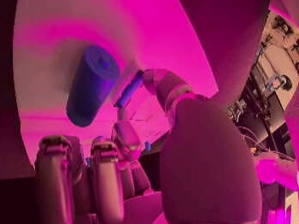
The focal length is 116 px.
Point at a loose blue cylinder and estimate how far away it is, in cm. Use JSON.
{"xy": [93, 85], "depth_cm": 7.8}
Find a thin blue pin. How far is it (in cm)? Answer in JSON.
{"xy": [129, 88], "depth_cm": 12.8}
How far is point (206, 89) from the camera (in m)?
0.258
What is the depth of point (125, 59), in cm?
10.8
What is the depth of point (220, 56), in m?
0.178
